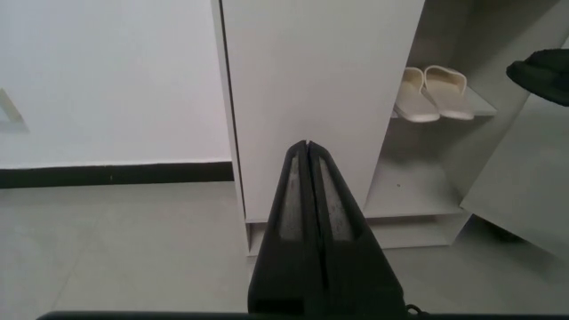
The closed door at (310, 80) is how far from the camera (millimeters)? ~424 mm
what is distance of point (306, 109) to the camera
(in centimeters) ~45.6 cm
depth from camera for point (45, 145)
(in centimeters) ~80.7 cm
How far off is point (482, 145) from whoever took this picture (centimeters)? ~61.9 cm
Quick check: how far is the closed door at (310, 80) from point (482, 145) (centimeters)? ~43.8 cm
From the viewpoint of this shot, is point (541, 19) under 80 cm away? Yes
